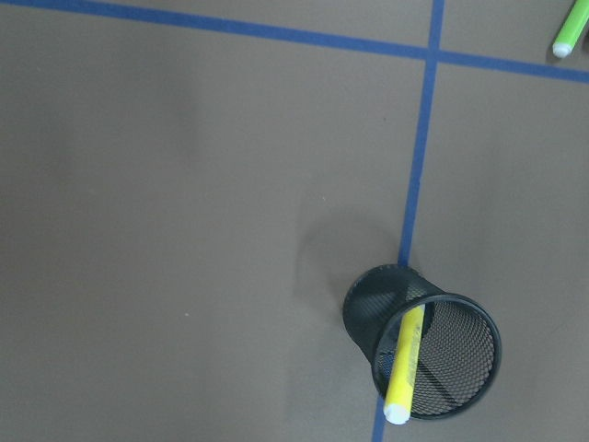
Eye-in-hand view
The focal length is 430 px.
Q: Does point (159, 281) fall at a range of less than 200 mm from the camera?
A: No
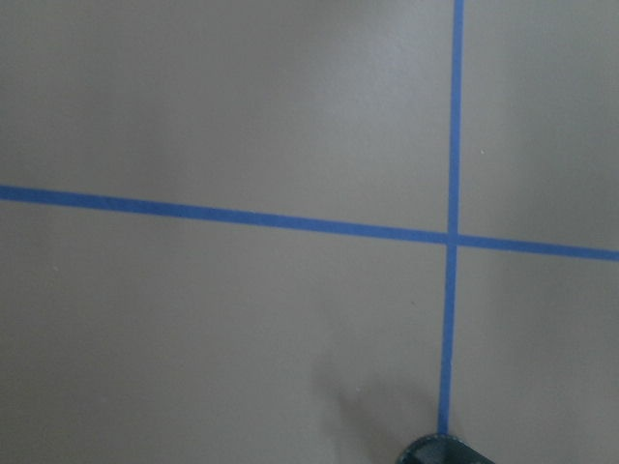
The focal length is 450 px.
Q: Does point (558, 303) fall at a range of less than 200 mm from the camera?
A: No
